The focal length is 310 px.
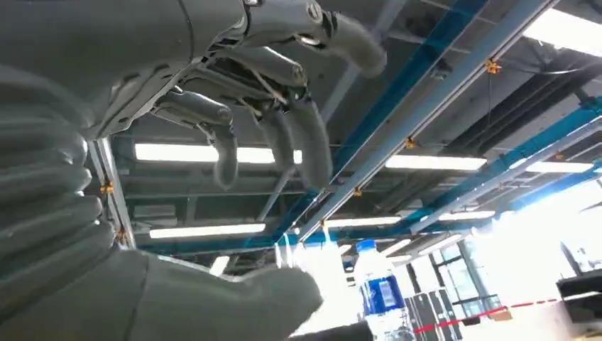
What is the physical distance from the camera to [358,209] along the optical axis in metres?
3.656

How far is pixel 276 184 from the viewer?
10.061ft
